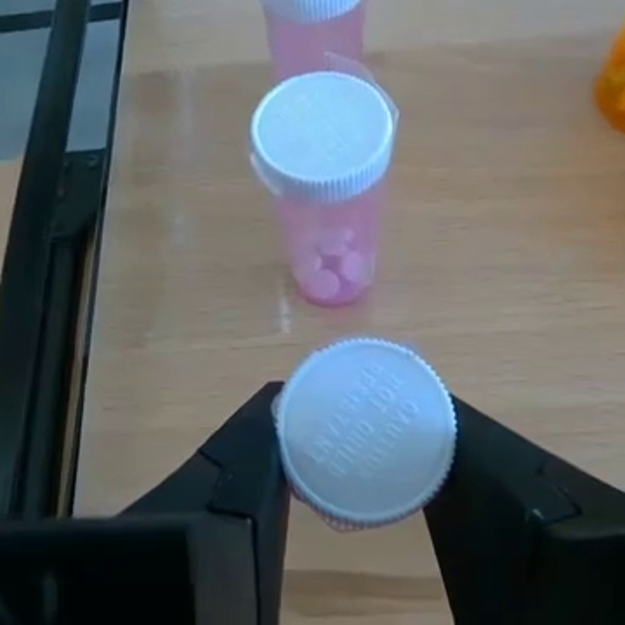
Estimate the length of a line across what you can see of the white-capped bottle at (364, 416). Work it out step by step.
Real span ≈ 2.8 cm
Opposite edges: (349, 339), (385, 523)
Span in the image = sqrt((385 - 349)^2 + (523 - 339)^2) = 187 px
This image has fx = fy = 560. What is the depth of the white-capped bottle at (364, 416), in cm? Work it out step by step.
Depth = focal length * real span / span in the image = 560 * 2.8 / 187 = 8.4 cm
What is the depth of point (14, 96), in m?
1.591
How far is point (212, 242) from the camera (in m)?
0.174
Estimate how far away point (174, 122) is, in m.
0.193
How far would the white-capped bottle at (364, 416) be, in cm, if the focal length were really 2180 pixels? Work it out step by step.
Depth = focal length * real span / span in the image = 2180 * 2.8 / 187 = 32.6 cm
